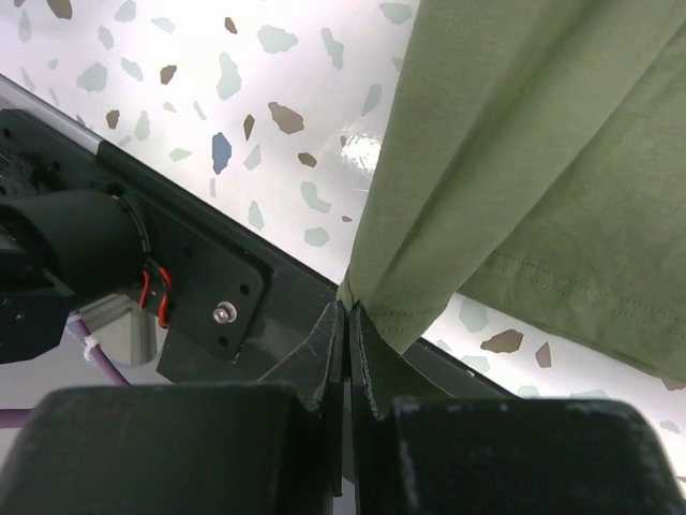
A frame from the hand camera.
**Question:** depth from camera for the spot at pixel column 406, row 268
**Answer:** 15.7 cm

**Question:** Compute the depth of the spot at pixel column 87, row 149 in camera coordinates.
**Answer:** 25.2 cm

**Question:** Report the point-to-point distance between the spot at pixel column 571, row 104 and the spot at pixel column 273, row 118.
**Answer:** 13.3 cm

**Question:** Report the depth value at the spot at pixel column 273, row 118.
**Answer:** 21.0 cm

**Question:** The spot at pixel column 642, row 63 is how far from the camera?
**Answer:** 15.0 cm

